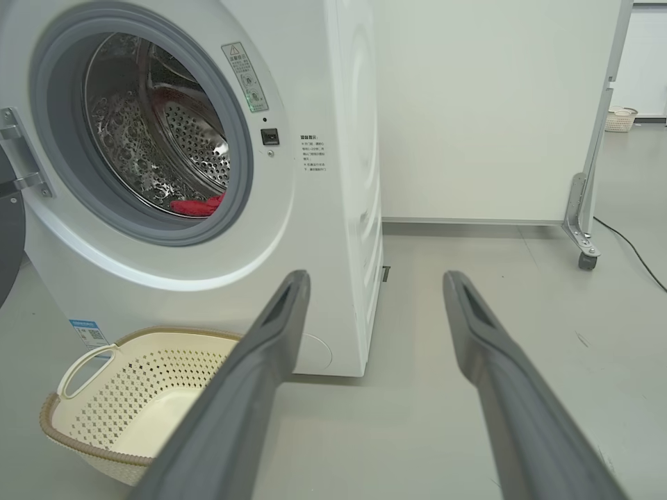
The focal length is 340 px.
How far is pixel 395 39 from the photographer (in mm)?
839

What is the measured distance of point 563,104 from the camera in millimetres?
819

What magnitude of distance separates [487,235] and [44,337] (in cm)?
125.4

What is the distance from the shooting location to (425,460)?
18.53 inches

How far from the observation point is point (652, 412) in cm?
47.6

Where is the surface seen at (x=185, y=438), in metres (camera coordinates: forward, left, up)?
(0.061, 0.027, -0.034)

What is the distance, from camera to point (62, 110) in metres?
0.52

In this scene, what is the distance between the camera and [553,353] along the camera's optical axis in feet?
2.02

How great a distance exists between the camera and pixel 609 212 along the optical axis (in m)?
1.12

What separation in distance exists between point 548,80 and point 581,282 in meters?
0.50

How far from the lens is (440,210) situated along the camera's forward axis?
100.8 cm

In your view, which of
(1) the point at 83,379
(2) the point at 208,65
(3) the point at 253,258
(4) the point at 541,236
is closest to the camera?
(2) the point at 208,65

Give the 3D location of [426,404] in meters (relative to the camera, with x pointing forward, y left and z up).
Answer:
(0.558, -0.160, -0.268)

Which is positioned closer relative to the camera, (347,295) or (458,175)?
(347,295)

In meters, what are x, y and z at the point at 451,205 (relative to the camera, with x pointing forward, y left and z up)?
(0.993, -0.346, 0.133)

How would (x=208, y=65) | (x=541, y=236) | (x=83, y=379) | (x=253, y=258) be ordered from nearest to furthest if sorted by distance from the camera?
(x=208, y=65)
(x=253, y=258)
(x=83, y=379)
(x=541, y=236)

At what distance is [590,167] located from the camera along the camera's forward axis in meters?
0.87

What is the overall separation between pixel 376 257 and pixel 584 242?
0.59 m

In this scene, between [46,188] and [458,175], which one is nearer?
[46,188]

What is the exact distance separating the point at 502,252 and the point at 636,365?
464mm

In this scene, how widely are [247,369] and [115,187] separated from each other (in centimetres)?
63.4

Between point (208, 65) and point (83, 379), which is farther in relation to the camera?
point (83, 379)

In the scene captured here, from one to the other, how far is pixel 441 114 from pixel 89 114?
2.456 ft
